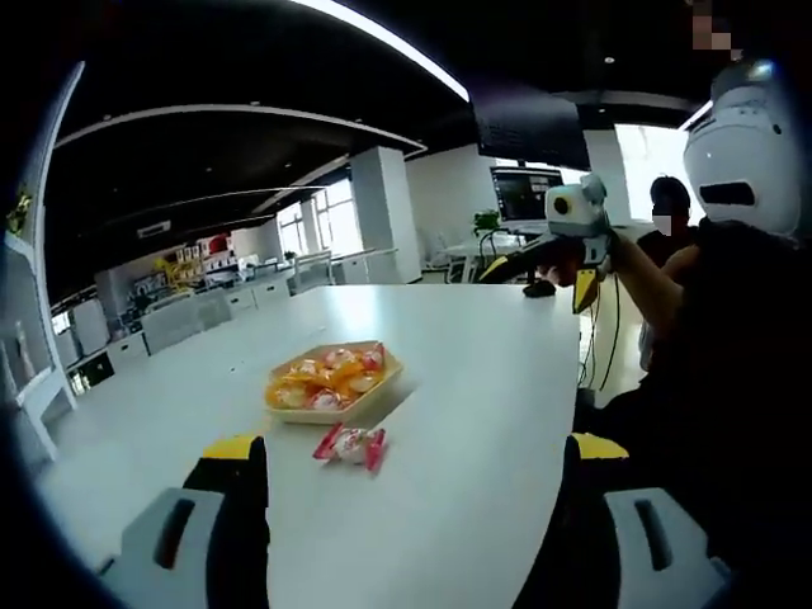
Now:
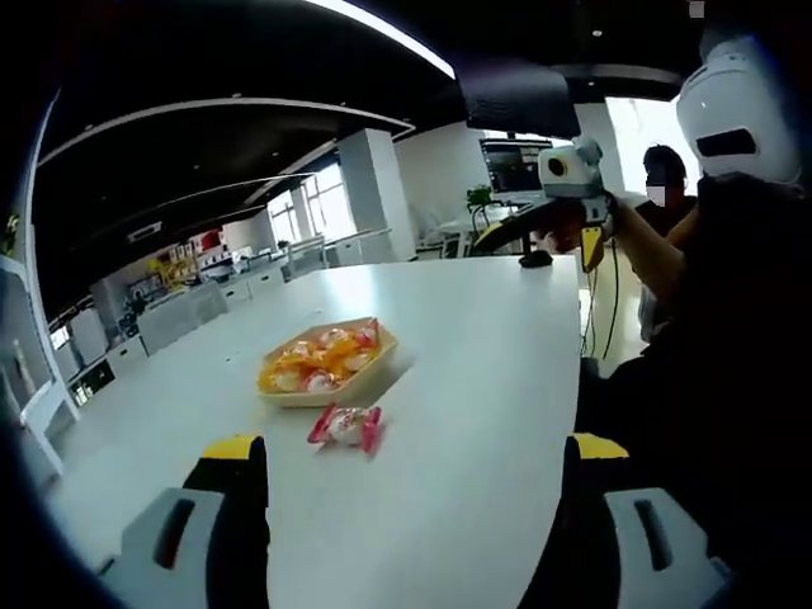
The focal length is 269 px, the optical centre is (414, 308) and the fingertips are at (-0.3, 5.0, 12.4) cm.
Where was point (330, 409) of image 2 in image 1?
[336, 428]
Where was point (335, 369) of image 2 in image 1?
[342, 390]
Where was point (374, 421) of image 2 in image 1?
[379, 442]
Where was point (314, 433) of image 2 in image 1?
[319, 450]
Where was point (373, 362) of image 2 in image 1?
[379, 385]
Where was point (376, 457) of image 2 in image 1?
[379, 475]
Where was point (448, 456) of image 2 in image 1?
[448, 477]
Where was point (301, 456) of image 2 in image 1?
[305, 469]
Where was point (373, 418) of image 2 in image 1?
[378, 439]
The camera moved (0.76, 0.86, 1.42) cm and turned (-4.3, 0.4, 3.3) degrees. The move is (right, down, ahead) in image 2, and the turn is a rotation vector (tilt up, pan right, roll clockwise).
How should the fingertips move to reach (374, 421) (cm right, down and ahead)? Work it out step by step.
In image 1: (379, 442)
Lens distortion: small
Without the rotation = (379, 442) rotated by (4.3, -0.4, -3.3) degrees = (385, 420)
Disparity in x = 385 - 374 = 11 px
Pixels from centre = 385 - 414 = -29 px
Depth = (focal length * move right - pixels from centre * move ahead) / disparity = (269 * 0.76 - (-29) * 1.42) / 11 = (204.44 - (-41.18)) / 11 = 245.62 / 11 = 22.3 cm
Right of the camera ~ -3.6 cm
Down from the camera ~ 10.1 cm
From the fingertips = (right, down, depth) - fingertips = (-3.6, 10.1, 22.3) - (-0.3, 5.0, 12.4) = (-3.3, 5.1, 9.9) cm
Between the fingers? no
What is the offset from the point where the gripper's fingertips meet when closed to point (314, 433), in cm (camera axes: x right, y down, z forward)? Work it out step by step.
In image 1: (319, 450)
Lens distortion: significant, but it mostly cancels in the depth
Without the rotation = (319, 450) rotated by (4.3, -0.4, -3.3) degrees = (328, 430)
Disparity in x = 328 - 314 = 14 px
Pixels from centre = 328 - 414 = -86 px
Depth = (focal length * move right - pixels from centre * move ahead) / disparity = (269 * 0.76 - (-86) * 1.42) / 14 = (204.44 - (-122.12)) / 14 = 326.56 / 14 = 23.3 cm
Right of the camera ~ -10.0 cm
Down from the camera ~ 12.4 cm
From the fingertips = (right, down, depth) - fingertips = (-10.0, 12.4, 23.3) - (-0.3, 5.0, 12.4) = (-9.7, 7.4, 10.9) cm
Between the fingers? no
